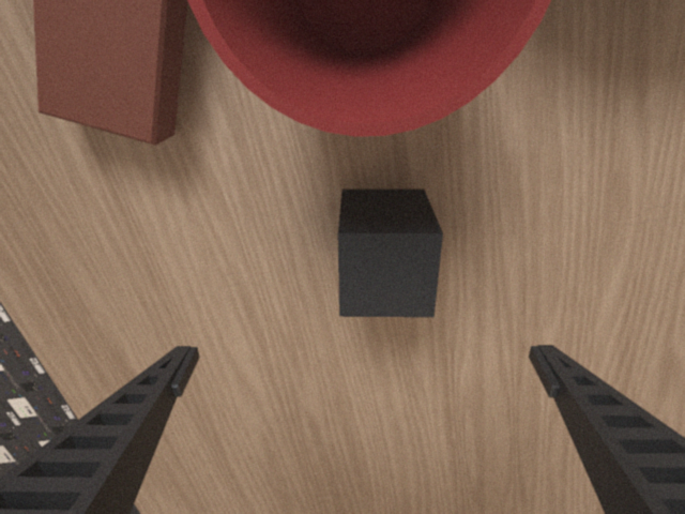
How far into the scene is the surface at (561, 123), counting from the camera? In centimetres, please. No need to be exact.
17 centimetres, roughly.
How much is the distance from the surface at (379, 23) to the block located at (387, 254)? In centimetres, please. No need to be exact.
Somewhere around 8 centimetres.
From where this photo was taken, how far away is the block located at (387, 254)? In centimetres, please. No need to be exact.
It's roughly 15 centimetres from the lens.
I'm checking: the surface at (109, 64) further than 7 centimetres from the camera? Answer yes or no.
Yes.
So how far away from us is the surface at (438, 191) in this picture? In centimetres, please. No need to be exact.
Around 19 centimetres.
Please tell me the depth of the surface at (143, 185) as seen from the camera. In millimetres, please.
Roughly 190 millimetres.
